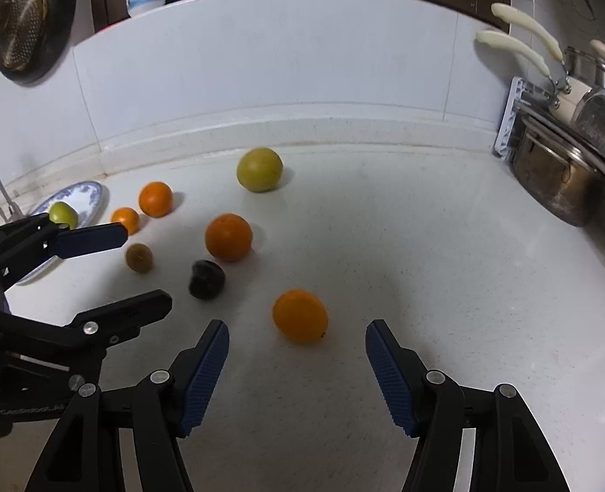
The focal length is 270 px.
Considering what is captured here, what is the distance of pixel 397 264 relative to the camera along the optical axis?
22.0 centimetres

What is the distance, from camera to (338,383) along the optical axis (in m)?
0.152

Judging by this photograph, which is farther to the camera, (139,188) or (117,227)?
(139,188)

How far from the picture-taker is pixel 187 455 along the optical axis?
115mm

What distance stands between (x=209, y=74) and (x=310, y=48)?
143 millimetres

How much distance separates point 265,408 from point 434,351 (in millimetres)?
121

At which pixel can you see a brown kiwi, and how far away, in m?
(139, 257), 0.204 m

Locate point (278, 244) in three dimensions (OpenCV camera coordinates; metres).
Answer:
(-0.021, -0.002, 0.239)

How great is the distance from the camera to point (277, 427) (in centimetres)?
13.3

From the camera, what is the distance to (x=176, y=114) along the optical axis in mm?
334

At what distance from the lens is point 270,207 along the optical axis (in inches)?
10.88

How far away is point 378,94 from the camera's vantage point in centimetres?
34.2

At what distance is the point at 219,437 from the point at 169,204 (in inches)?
9.27

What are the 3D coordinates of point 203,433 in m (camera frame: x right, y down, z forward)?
(-0.060, 0.115, 0.126)

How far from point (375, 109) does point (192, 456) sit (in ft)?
1.470

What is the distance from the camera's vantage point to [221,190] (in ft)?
0.993

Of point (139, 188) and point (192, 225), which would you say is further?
point (139, 188)

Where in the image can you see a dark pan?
(28, 26)

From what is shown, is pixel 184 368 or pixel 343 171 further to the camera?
pixel 343 171

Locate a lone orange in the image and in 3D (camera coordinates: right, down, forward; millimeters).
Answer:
[300,315], at (-1, 42, 159)
